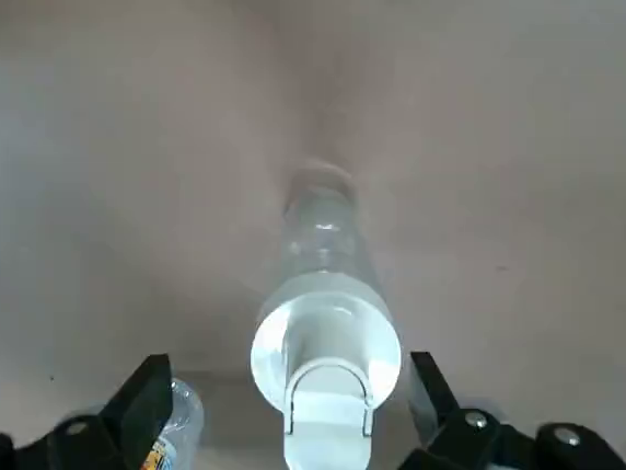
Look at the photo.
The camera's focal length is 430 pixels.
- side offset from the fingertips to the bottle seen at (174, 448): 124 mm to the left
- the bottle seen at (174, 448) approach depth from the fingertips: 211 mm
- Up/down (gripper camera) from the gripper axis to the bottle seen at (174, 448): down
